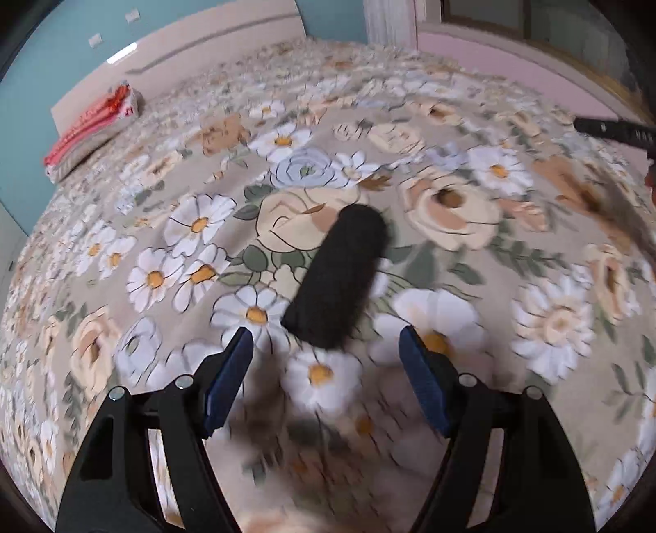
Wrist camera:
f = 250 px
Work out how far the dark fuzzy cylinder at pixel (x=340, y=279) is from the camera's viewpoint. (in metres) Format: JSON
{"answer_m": 0.123}

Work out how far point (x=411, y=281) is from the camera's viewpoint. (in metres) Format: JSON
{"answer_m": 0.143}

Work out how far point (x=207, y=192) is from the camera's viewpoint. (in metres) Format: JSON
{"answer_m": 0.225}

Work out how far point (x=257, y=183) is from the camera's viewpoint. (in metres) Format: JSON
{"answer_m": 0.217}

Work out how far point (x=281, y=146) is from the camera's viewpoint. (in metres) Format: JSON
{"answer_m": 0.254}

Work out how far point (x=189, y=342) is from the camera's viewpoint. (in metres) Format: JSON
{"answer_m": 0.135}

